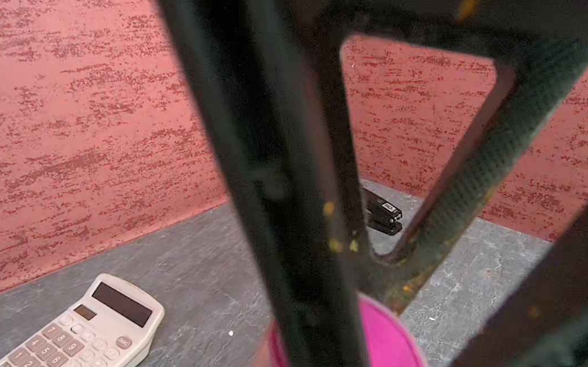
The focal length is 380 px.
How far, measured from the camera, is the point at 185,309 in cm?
45.7

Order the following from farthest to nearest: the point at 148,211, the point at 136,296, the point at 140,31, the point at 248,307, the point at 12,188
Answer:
the point at 148,211
the point at 140,31
the point at 12,188
the point at 248,307
the point at 136,296

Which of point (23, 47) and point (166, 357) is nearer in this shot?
point (166, 357)

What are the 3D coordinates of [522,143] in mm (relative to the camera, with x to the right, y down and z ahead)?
(48, -7, 78)

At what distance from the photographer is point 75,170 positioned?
57.2 cm

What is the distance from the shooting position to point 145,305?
1.324 feet

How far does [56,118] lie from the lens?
0.55m

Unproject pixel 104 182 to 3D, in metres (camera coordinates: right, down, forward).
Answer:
(-0.287, 0.002, 0.602)

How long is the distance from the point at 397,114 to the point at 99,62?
20.66 inches

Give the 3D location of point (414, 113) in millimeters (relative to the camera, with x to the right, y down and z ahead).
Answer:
(239, -125, 755)

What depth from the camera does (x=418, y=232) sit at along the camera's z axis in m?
0.09

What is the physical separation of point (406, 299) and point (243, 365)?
332mm

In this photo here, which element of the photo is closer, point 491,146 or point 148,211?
point 491,146

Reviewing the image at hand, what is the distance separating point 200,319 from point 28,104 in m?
0.34

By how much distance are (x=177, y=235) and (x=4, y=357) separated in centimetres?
26.5

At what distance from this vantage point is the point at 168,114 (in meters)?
0.65

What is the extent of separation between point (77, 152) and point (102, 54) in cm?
13.4

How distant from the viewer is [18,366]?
370 mm

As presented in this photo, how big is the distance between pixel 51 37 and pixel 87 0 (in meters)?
0.07

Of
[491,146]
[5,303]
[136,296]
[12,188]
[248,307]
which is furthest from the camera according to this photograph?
[12,188]

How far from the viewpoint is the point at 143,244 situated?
1.970 feet

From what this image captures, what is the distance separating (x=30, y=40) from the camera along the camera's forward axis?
511 mm
